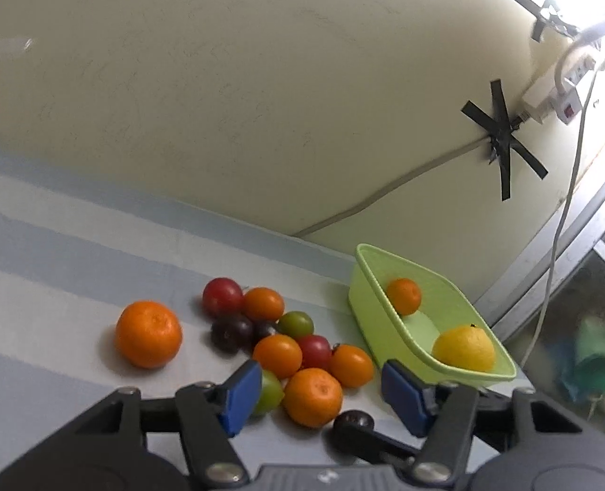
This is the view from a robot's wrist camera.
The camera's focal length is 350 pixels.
1. please estimate depth for point 431,365
Looks like 24.4 cm.
2. Estimate the distance from the camera to point 109,275.
Around 22.9 cm.
3. Along the viewing direction, how far away is point 515,49?
Close to 35.0 cm.
4. What's the distance to point 353,418 from the camera position?
Roughly 19.9 cm.
5. the depth at point 199,370?
I'd estimate 20.5 cm.
6. Does the camera see point 365,391 from a shorter distance than point 303,369? Answer yes or no.
no
7. Distance between point 431,365 and point 515,49 please
Just about 41.5 cm.
